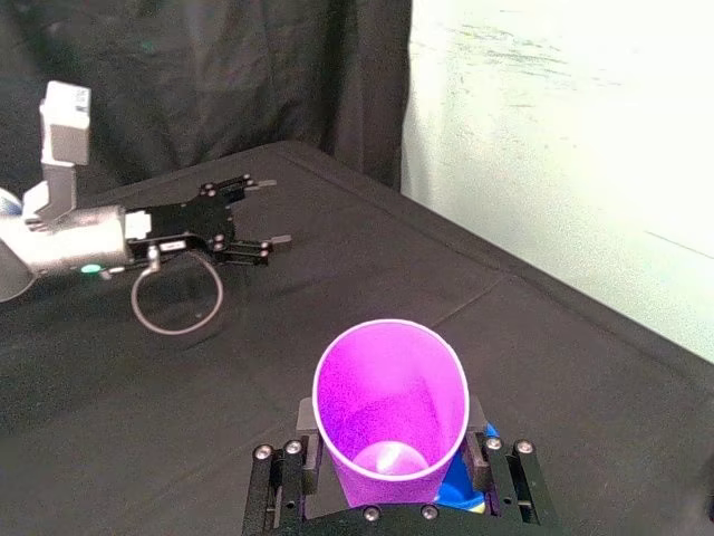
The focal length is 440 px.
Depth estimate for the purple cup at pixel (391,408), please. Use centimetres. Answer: 19.8 centimeters
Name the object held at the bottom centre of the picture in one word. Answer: Cup
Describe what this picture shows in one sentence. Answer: A gripper holds a bright purple cup above a black cloth-covered surface, with another robot arm and its open gripper at the left, a black curtain behind and a pale wall on the right.
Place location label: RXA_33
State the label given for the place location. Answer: RXA_33
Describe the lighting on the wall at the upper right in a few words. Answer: Very bright, nearly washed out
